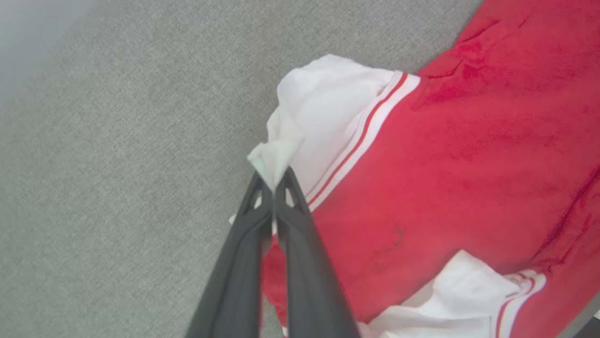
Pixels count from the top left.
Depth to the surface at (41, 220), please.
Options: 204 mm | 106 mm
204 mm
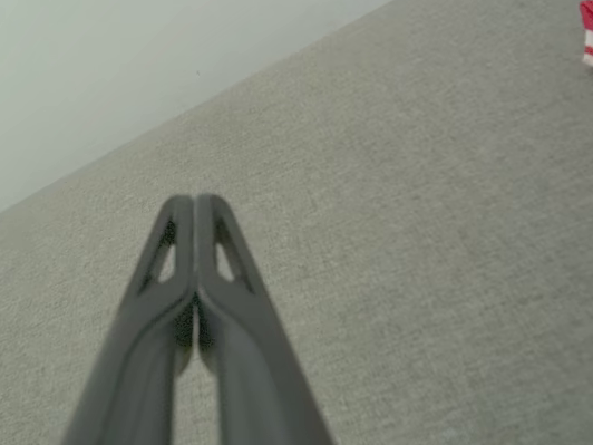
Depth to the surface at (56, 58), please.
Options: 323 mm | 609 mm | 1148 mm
609 mm
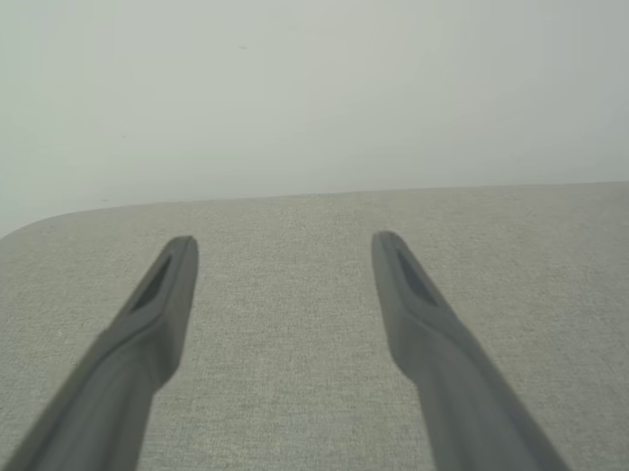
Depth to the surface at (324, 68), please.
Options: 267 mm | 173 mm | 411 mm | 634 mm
634 mm
